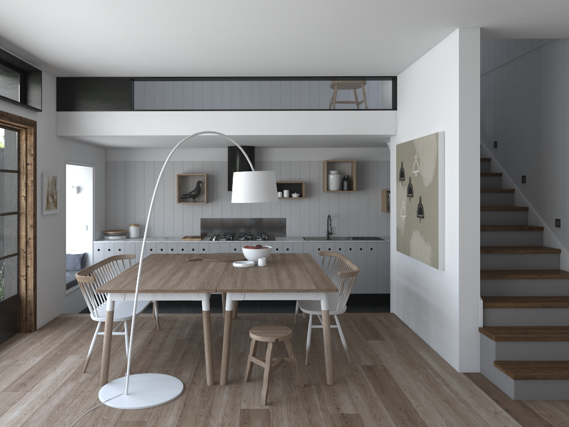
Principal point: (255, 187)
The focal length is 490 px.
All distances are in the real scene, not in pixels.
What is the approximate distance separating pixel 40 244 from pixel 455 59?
456cm

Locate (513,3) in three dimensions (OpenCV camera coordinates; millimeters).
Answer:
(1845, -1317, 3525)

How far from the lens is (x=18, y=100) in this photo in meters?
5.16

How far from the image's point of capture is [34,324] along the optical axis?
525cm

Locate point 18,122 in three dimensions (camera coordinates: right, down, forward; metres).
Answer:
(-2.37, -0.64, 4.88)

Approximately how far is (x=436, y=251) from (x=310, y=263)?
126 cm

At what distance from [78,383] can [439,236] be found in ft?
10.7

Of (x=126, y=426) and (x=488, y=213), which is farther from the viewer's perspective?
(x=488, y=213)

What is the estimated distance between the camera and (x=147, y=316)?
5833 millimetres

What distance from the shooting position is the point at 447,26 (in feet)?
13.2

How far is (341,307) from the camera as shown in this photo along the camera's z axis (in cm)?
429

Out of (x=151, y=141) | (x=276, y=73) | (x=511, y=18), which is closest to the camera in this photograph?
(x=511, y=18)

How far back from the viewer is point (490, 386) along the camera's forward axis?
3.77 m

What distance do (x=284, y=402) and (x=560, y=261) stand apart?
300cm

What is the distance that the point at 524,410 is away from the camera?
3368mm

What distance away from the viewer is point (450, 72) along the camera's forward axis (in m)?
4.22

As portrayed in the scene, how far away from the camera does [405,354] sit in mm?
4475

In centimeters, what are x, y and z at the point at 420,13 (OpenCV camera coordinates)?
(125, -132, 372)

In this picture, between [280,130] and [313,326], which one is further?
[280,130]

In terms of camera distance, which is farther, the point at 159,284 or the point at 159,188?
the point at 159,188

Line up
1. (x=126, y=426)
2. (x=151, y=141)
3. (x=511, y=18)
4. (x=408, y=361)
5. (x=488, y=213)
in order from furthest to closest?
(x=151, y=141) → (x=488, y=213) → (x=408, y=361) → (x=511, y=18) → (x=126, y=426)

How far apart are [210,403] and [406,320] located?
2.81 metres

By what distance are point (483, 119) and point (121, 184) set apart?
528cm
